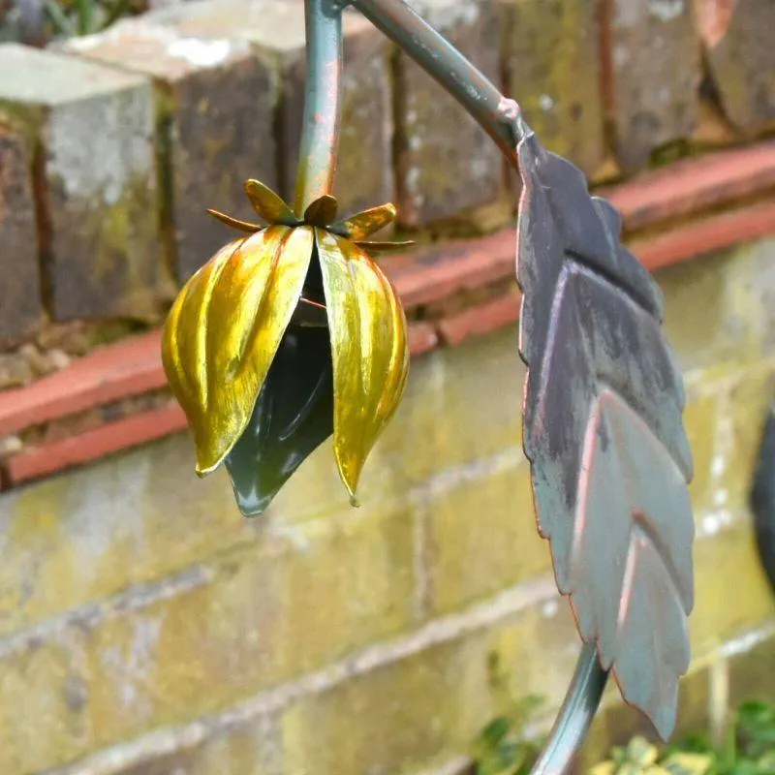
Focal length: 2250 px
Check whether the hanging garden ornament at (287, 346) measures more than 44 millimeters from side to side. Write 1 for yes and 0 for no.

1

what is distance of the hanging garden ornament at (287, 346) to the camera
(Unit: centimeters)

Around 84.1 centimeters

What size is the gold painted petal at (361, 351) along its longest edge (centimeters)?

Around 9.0 centimeters

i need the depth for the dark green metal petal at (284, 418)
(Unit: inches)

Around 32.9 inches

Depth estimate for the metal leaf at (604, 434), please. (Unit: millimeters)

Around 852 millimeters

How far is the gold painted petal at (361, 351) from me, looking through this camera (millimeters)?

Around 784 millimeters

